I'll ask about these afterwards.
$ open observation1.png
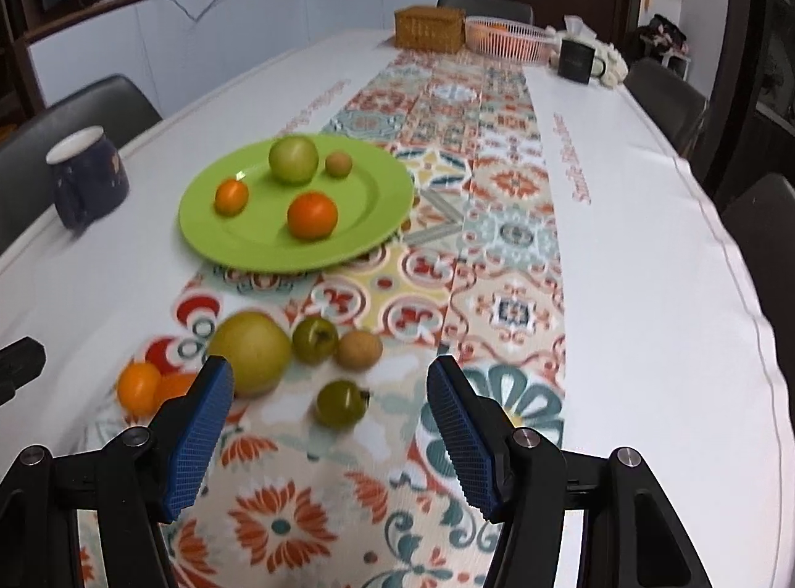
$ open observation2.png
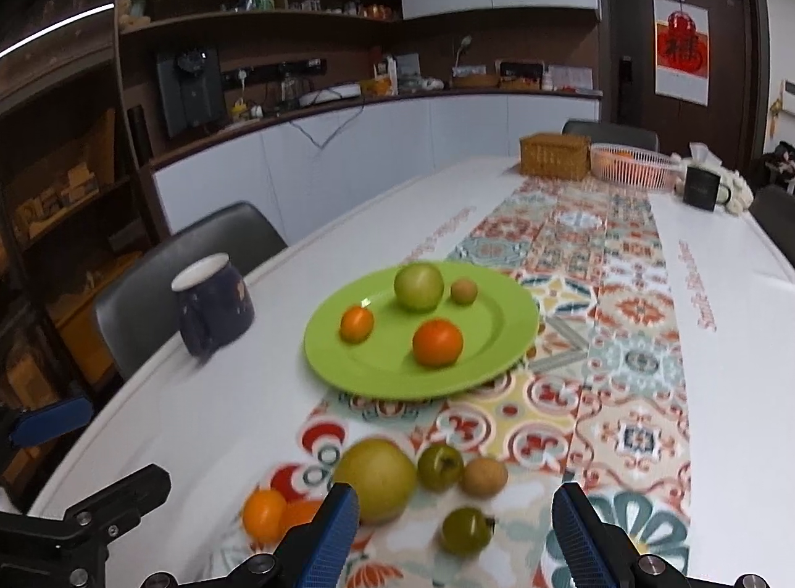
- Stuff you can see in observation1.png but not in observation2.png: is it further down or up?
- Down.
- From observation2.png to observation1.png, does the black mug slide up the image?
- Yes.
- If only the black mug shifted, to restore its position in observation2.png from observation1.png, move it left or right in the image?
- Right.
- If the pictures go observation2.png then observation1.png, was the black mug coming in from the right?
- Yes.
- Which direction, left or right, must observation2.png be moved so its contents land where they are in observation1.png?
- Left.
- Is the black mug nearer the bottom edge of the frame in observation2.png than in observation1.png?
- Yes.
